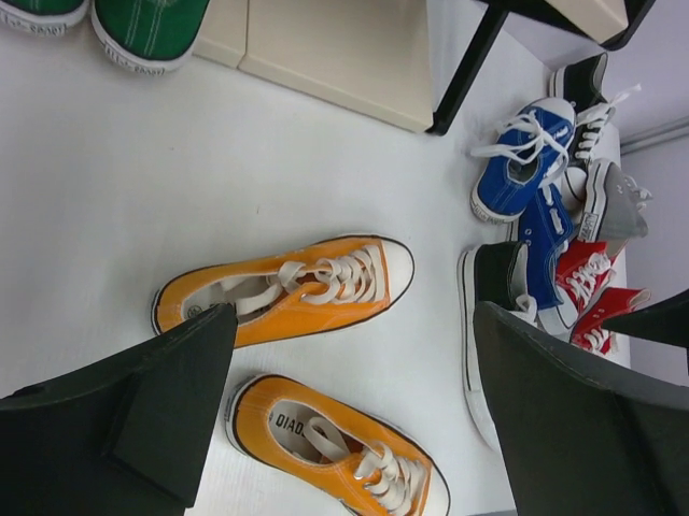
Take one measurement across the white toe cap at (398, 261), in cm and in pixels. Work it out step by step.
True size ≈ 5.0 cm
Edge pixels: (396, 242), (403, 292)
Size in the image = √((403 - 396)² + (292 - 242)²) = 50 px
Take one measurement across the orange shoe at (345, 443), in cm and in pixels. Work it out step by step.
True size ≈ 7.0 cm
Edge pixels: (321, 488), (362, 413)
Size in the image = √((362 - 321)² + (488 - 413)²) = 85 px
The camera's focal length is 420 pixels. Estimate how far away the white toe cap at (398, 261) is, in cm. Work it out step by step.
Distance from the camera = focal length × true size / size in the image = 420 × 5.0 / 50 = 42.0 cm
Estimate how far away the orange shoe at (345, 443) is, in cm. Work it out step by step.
Distance from the camera = focal length × true size / size in the image = 420 × 7.0 / 85 = 34.6 cm
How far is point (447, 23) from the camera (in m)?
0.581
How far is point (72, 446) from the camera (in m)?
0.065
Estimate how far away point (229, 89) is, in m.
0.378
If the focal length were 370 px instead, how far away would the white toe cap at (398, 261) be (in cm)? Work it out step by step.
Distance from the camera = focal length × true size / size in the image = 370 × 5.0 / 50 = 37.0 cm
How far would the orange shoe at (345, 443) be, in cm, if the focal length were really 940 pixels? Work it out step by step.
Distance from the camera = focal length × true size / size in the image = 940 × 7.0 / 85 = 77.4 cm
